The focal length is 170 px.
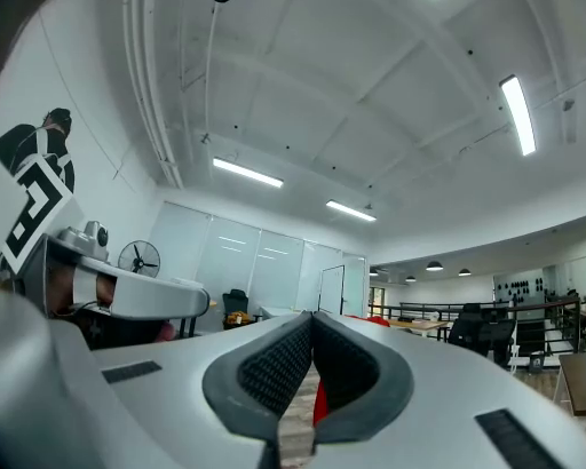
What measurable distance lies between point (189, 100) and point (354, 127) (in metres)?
3.08

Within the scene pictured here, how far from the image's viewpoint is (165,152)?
245.1 cm

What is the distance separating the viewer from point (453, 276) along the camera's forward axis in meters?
5.30

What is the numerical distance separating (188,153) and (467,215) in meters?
6.12

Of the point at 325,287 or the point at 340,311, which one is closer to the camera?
the point at 340,311

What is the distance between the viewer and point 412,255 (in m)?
3.71

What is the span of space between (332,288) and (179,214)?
3.69 m

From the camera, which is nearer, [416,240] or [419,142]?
[419,142]

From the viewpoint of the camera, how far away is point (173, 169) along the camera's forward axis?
2801mm

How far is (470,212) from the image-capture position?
2.47 meters

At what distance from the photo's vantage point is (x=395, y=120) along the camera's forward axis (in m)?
2.22

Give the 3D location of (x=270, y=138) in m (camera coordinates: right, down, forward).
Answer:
(-0.480, -1.931, 3.212)

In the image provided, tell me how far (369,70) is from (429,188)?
3.11 m

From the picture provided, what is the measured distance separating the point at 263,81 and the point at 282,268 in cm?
372.2

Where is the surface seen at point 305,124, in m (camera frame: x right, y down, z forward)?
(0.186, -1.984, 2.752)

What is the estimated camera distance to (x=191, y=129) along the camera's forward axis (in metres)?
2.88

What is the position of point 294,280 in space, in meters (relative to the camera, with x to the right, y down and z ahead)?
(0.034, 1.133, 4.145)

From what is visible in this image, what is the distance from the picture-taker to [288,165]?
137.29 inches

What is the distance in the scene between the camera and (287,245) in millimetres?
4265

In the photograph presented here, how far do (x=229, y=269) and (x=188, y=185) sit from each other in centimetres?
214.7

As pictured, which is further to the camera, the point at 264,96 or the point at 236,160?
the point at 236,160
